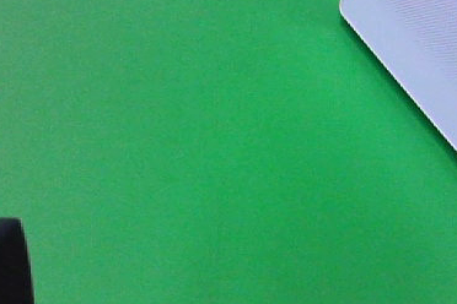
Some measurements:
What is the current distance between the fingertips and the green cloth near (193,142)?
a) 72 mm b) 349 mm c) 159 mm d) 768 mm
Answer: b
